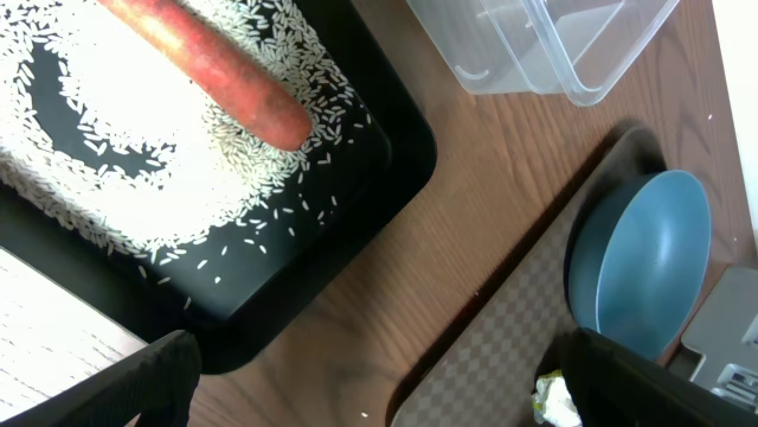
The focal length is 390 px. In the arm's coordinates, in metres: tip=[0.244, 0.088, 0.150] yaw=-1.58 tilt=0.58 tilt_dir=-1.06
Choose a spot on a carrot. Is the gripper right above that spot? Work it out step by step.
Carrot: pixel (241, 87)
Spot straight below the gripper: (251, 228)
Offset right in the picture ~ -0.007 m
Offset up in the picture ~ 0.077 m
Picture right, in the arm's axes = (cos(yaw), sin(yaw)) = (cos(-1.58), sin(-1.58)) = (-0.009, -1.000)
Picture up, in the arm's axes = (-sin(yaw), cos(yaw)) = (1.000, -0.009)
Move = offset right * picture right + offset up * picture up = -0.007 * (-0.009, -1.000) + 0.077 * (1.000, -0.009) = (0.077, 0.006) m
Target = tip + move = (0.244, 0.088) + (0.077, 0.006) = (0.321, 0.094) m
Distance to move = sqrt(0.077**2 + 0.006**2) = 0.077 m
Lined up (within 0.02 m)? 0.077 >= 0.02, so no
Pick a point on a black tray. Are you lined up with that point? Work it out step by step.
Black tray: pixel (235, 318)
Spot straight below the gripper: (251, 228)
Offset right in the picture ~ -0.013 m
Offset up in the picture ~ -0.054 m
Picture right, in the arm's axes = (cos(yaw), sin(yaw)) = (cos(-1.58), sin(-1.58)) = (-0.009, -1.000)
Picture up, in the arm's axes = (-sin(yaw), cos(yaw)) = (1.000, -0.009)
Move = offset right * picture right + offset up * picture up = -0.013 * (-0.009, -1.000) + (-0.054) * (1.000, -0.009) = (-0.054, 0.013) m
Target = tip + move = (0.244, 0.088) + (-0.054, 0.013) = (0.190, 0.101) m
Distance to move = sqrt((-0.054)**2 + 0.013**2) = 0.056 m
Lined up (within 0.02 m)? 0.056 >= 0.02, so no
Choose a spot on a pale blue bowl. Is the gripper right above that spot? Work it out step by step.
Pale blue bowl: pixel (637, 267)
Spot straight below the gripper: (251, 228)
Offset right in the picture ~ 0.413 m
Offset up in the picture ~ -0.082 m
Picture right, in the arm's axes = (cos(yaw), sin(yaw)) = (cos(-1.58), sin(-1.58)) = (-0.009, -1.000)
Picture up, in the arm's axes = (-sin(yaw), cos(yaw)) = (1.000, -0.009)
Move = offset right * picture right + offset up * picture up = 0.413 * (-0.009, -1.000) + (-0.082) * (1.000, -0.009) = (-0.086, -0.412) m
Target = tip + move = (0.244, 0.088) + (-0.086, -0.412) = (0.158, -0.324) m
Distance to move = sqrt((-0.086)**2 + (-0.412)**2) = 0.421 m
Lined up (within 0.02 m)? 0.421 >= 0.02, so no
